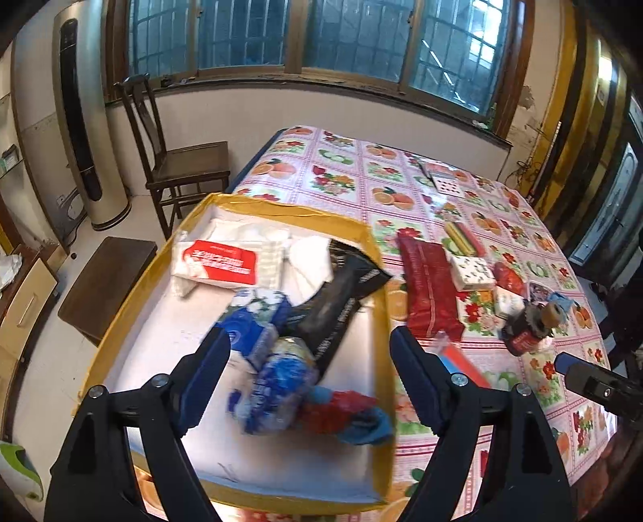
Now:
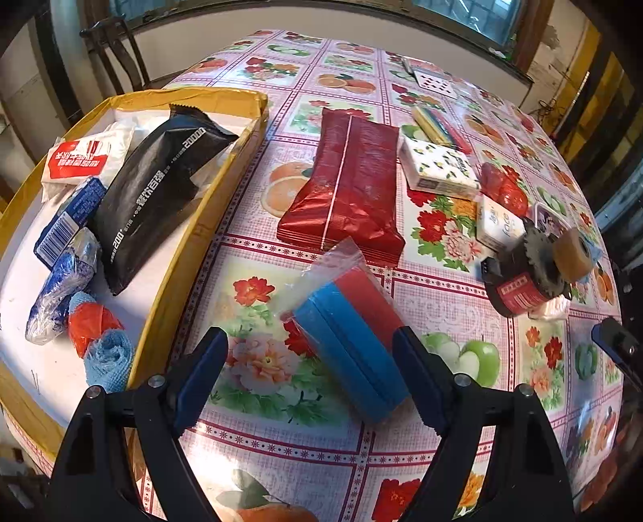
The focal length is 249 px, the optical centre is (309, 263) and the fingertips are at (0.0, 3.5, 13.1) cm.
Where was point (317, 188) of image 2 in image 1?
[422, 302]
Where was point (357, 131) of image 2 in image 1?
[426, 256]
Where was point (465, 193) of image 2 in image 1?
[486, 287]
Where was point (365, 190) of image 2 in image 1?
[442, 299]
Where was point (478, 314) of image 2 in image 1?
[503, 358]
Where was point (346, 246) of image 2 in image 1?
[442, 334]
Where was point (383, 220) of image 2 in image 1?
[454, 316]
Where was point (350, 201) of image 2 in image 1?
[438, 308]
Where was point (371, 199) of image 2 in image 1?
[446, 304]
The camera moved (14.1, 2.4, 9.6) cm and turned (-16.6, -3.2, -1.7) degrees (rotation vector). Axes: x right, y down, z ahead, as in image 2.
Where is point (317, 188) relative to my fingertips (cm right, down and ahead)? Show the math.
In image 1: (422, 302)
Lens distortion: too large to triangulate
Depth by eye ≈ 16.3 cm
Right of the camera ≈ 0.6 cm
Down from the camera ≈ -5.1 cm
From the fingertips = (right, down, depth) − fingertips = (0.6, -5.1, 16.3) − (0.0, 3.5, 13.1) = (0.6, -8.6, 3.2) cm
Between the fingers? no
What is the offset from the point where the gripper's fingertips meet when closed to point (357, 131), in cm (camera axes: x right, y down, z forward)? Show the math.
In image 1: (426, 256)
Lens distortion: too large to triangulate
Depth by eye ≈ 20.2 cm
Right of the camera ≈ 4.4 cm
Down from the camera ≈ -12.1 cm
From the fingertips = (right, down, depth) − fingertips = (4.4, -12.1, 20.2) − (0.0, 3.5, 13.1) = (4.4, -15.6, 7.1) cm
Between the fingers? no
